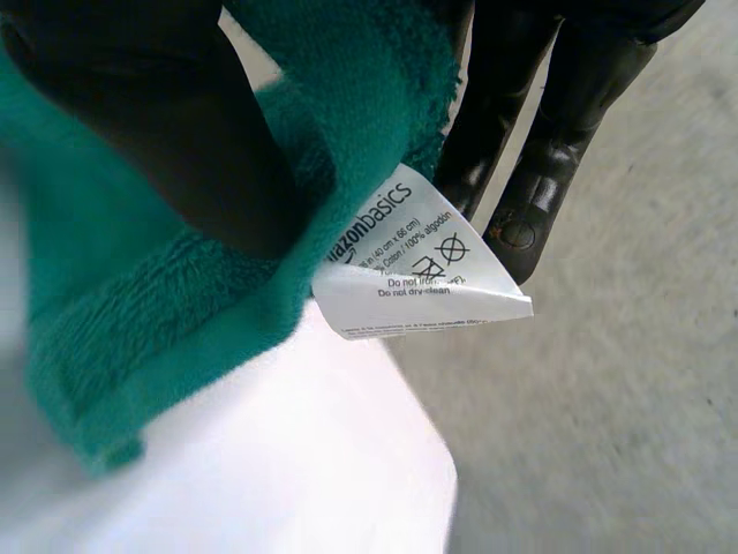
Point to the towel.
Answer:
(172, 336)

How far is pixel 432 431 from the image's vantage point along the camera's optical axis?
0.754m

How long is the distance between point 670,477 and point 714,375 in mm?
173

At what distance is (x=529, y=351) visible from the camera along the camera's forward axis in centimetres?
69.5

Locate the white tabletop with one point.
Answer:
(322, 461)

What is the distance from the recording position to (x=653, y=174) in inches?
23.25

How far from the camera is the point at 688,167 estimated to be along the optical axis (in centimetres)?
57.6

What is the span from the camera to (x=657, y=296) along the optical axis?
2.041ft

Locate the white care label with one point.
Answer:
[416,267]

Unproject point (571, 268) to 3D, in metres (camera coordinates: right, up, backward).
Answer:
(0.295, 0.007, -0.649)

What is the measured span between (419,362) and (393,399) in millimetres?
83

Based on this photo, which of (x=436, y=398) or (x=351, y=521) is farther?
(x=436, y=398)

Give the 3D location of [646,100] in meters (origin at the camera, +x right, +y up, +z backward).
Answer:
(0.359, 0.220, -0.574)

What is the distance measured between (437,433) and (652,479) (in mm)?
327

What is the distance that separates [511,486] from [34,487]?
26.91 inches

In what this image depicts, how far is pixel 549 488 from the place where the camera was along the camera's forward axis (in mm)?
735

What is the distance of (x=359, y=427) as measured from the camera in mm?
601

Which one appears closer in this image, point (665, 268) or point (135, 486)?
point (135, 486)

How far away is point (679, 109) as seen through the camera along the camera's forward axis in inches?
22.25

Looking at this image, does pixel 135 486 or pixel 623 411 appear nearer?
pixel 135 486
